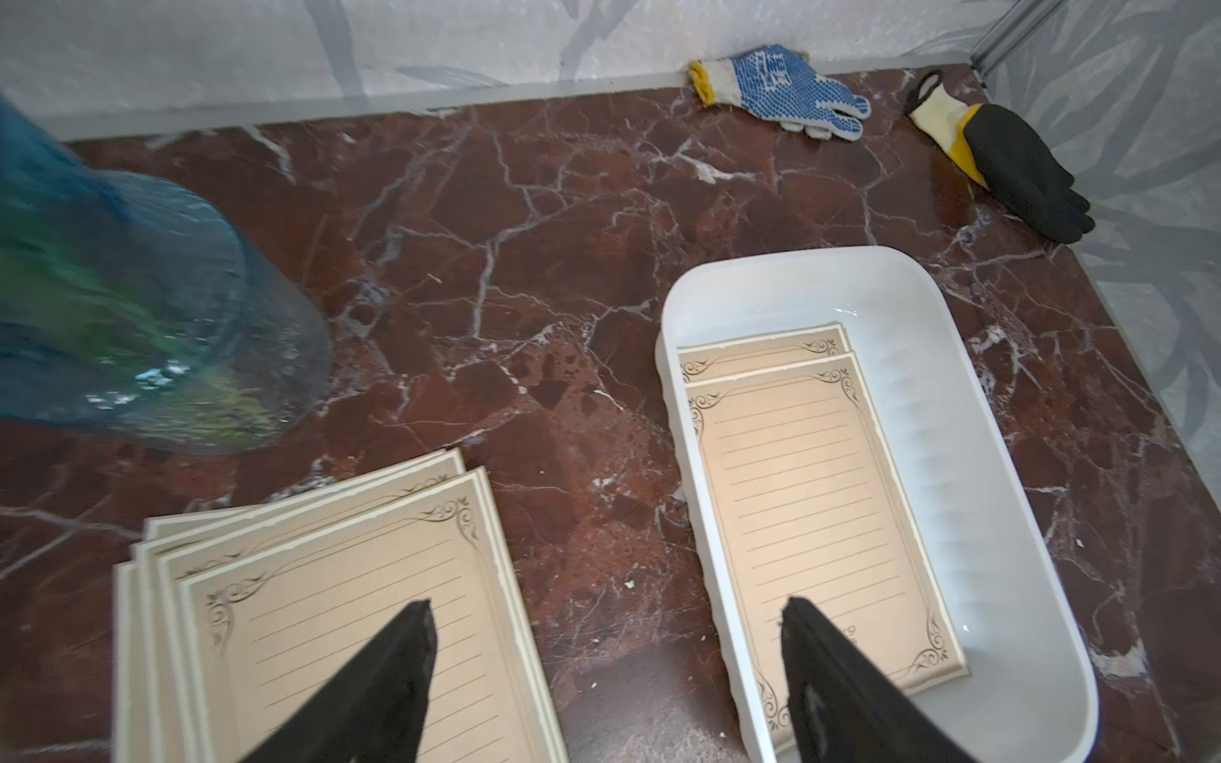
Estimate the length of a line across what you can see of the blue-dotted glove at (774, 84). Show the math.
Real span ≈ 21.0 cm
Edge pixels: (695, 61), (869, 113)
Span in pixels = √((869 − 695)² + (113 − 61)²) = 182 px
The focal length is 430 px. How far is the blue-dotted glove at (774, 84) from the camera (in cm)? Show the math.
Distance = focal length × real span ÷ span in pixels = 430 × 21.0 ÷ 182 = 49.6 cm
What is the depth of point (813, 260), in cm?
33.5
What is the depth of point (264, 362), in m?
0.239
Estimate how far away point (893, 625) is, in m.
0.338
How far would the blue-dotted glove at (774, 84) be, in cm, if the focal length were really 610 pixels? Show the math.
Distance = focal length × real span ÷ span in pixels = 610 × 21.0 ÷ 182 = 70.4 cm
